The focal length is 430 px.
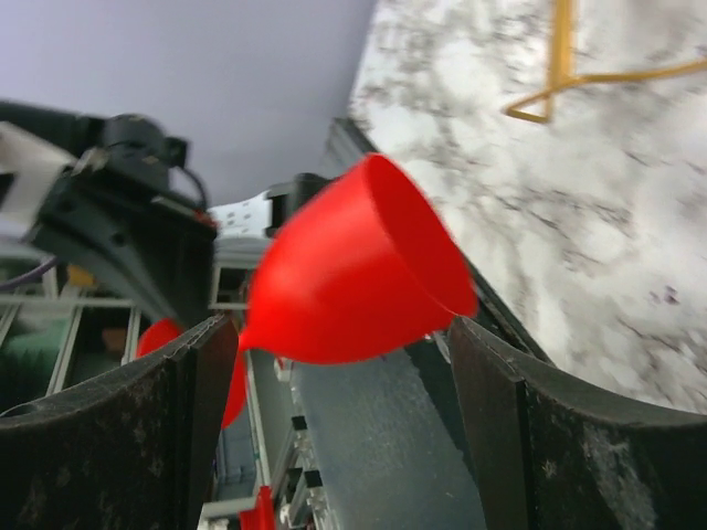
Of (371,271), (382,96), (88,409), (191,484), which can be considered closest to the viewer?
(88,409)

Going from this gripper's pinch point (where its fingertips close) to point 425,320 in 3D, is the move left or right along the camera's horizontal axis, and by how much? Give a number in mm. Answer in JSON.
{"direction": "right", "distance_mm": 33}

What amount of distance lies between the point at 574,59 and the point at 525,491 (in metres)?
0.33

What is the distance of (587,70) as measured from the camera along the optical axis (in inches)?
12.02

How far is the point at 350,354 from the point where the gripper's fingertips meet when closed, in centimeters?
4.4

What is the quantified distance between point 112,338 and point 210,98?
91.63 inches

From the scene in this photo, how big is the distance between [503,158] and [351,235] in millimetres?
270

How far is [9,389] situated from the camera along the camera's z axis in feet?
6.98

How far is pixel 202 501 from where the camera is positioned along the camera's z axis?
11.9 centimetres

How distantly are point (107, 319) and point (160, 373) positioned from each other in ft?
9.57

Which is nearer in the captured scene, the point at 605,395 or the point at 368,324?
the point at 605,395

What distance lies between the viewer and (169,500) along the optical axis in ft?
0.32

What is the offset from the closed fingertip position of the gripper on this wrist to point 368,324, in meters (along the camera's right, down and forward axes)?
(0.010, 0.003, 0.023)

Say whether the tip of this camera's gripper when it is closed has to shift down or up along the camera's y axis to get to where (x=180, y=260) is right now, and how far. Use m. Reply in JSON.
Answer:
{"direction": "up", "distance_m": 0.025}

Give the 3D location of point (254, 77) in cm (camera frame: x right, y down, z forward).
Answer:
(-16.6, -30.9, 69.9)

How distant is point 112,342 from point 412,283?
9.293 ft

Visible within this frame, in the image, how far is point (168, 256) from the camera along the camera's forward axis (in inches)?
11.01

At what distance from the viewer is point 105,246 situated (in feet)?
0.85

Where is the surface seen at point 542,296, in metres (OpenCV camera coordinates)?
(0.144, 0.022, 0.333)

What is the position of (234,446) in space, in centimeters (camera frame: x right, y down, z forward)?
(-59.4, 86.9, 209.5)

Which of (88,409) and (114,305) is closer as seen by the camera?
(88,409)

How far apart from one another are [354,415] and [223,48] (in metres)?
0.59

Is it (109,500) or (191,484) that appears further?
(191,484)

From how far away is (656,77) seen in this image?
0.852ft

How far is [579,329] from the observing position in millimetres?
302

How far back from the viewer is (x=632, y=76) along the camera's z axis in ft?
0.88

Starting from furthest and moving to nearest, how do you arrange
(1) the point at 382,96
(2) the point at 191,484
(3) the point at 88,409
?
(1) the point at 382,96 > (2) the point at 191,484 > (3) the point at 88,409
